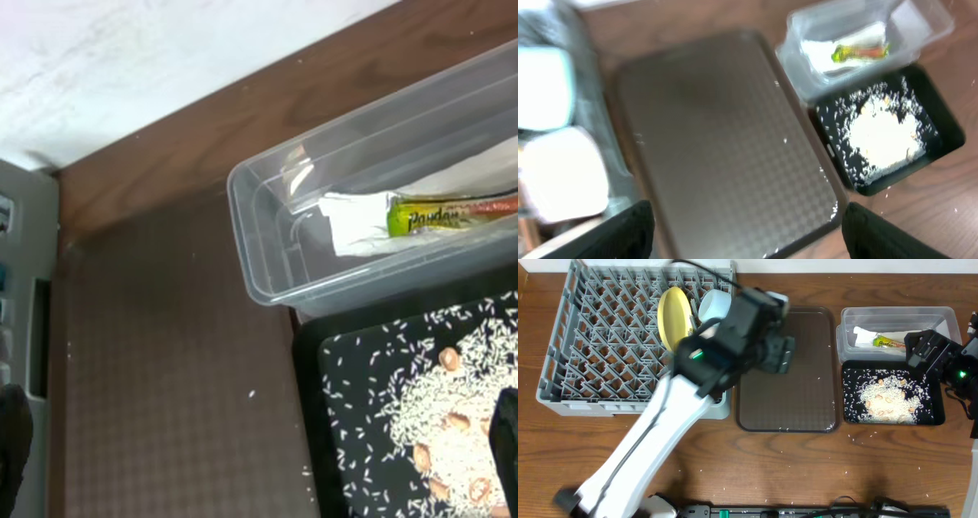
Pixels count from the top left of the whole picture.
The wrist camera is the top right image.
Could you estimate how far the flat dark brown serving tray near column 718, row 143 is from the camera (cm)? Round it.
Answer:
41 cm from the camera.
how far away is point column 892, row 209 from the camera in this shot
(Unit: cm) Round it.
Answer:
It's 43 cm away.
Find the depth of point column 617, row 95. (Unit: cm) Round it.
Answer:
Somewhere near 40 cm.
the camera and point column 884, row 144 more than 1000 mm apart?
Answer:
No
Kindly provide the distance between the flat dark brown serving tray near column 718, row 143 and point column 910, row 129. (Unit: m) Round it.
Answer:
Approximately 0.39 m.
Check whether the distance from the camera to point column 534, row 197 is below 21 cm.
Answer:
No
